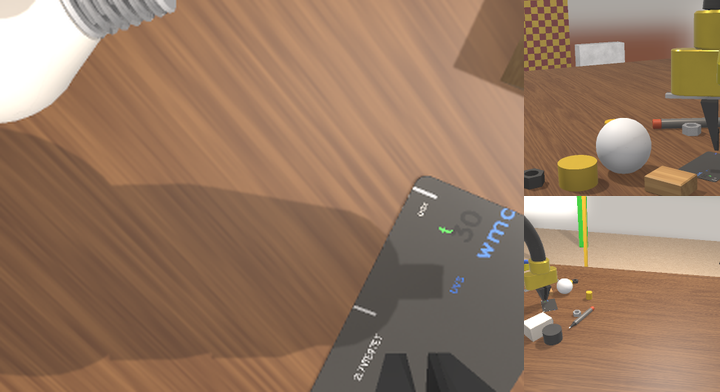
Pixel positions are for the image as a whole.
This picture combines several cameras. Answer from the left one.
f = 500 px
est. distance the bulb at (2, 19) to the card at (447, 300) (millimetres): 121
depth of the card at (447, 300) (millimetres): 135
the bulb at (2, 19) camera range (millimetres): 93
